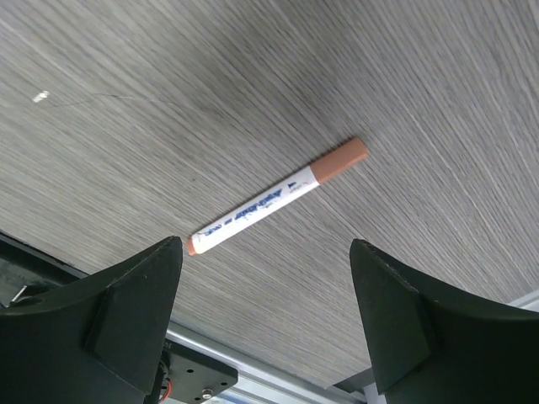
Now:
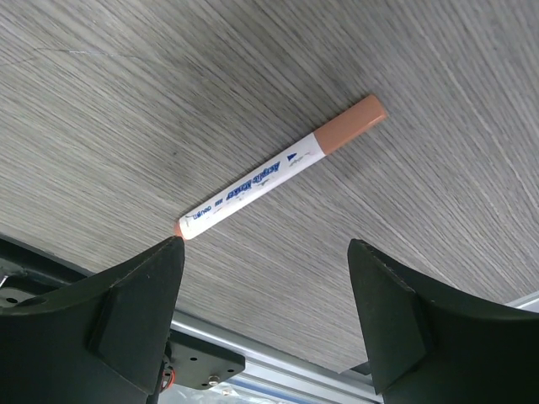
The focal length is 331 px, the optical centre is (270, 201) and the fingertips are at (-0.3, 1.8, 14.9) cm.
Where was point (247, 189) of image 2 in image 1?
[253, 210]
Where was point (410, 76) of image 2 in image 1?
[386, 124]
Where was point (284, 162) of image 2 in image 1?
[285, 189]
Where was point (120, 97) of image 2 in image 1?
[154, 132]
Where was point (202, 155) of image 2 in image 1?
[216, 181]
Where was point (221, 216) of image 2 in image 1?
[229, 234]
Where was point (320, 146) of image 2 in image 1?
[315, 176]
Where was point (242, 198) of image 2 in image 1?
[249, 218]
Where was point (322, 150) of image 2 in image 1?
[317, 180]
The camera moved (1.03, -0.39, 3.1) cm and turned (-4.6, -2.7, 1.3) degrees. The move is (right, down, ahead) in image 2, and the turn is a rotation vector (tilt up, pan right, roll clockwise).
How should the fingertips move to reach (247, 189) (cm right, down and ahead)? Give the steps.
Same point in image 1: (253, 210)
Lens distortion: small
Without the rotation = (253, 210) rotated by (4.6, 2.7, -1.3) degrees = (269, 184)
Shift in x = 269 - 247 = 22 px
Pixels from centre = 269 - 270 = -1 px
Depth = (focal length * move right - pixels from centre * move ahead) / shift = (331 * 1.03 - (-1) * 3.1) / 22 = (340.93 - (-3.1)) / 22 = 344.03 / 22 = 15.6 cm
Right of the camera = (x - centre x) * depth / focal length = (247 - 270) * 15.6 / 331 = -1.1 cm
Down from the camera = (y - centre y) * depth / focal length = (189 - 201) * 15.6 / 331 = -0.6 cm
From the fingertips = (right, down, depth) - fingertips = (-1.1, -0.6, 15.6) - (-0.3, 1.8, 14.9) = (-0.8, -2.4, 0.7) cm
Is that point where the fingertips would close? no
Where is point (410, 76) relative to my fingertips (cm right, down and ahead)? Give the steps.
Same point in image 1: (386, 124)
Lens distortion: small
Without the rotation = (386, 124) rotated by (4.6, 2.7, -1.3) degrees = (405, 91)
Shift in y = 91 - 76 = 15 px
Pixels from centre = 91 - 201 = -110 px
Depth = (focal length * move down - pixels from centre * move ahead) / shift = (331 * (-0.39) - (-110) * 3.1) / 15 = (-129.09 - (-341)) / 15 = 211.91 / 15 = 14.1 cm
Right of the camera = (x - centre x) * depth / focal length = (410 - 270) * 14.1 / 331 = 6.0 cm
Down from the camera = (y - centre y) * depth / focal length = (76 - 201) * 14.1 / 331 = -5.3 cm
From the fingertips = (right, down, depth) - fingertips = (6.0, -5.3, 14.1) - (-0.3, 1.8, 14.9) = (6.3, -7.1, -0.8) cm
Is that point where the fingertips would close? no
